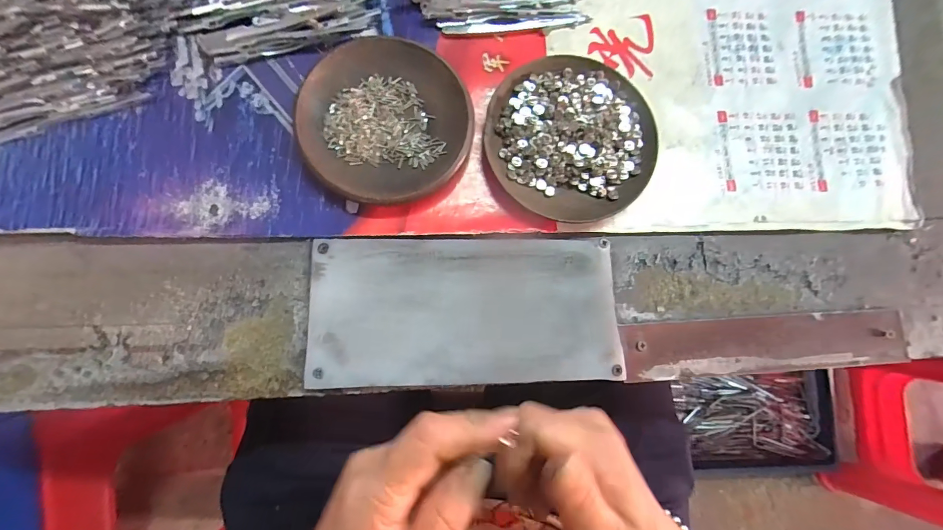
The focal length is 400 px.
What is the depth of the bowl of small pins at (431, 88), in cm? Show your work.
Endpoints: (294, 120), (474, 120)
True size ≈ 12.1 cm
Size in the image = 474 − 294 = 180 px
Depth = focal length × true size / size in the image = 400 × 12.1 / 180 = 26.9 cm
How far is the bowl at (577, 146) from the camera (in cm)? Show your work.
Endpoints: (482, 138), (658, 138)
True size ≈ 12.1 cm
Size in the image = 658 − 482 = 176 px
Depth = focal length × true size / size in the image = 400 × 12.1 / 176 = 27.5 cm
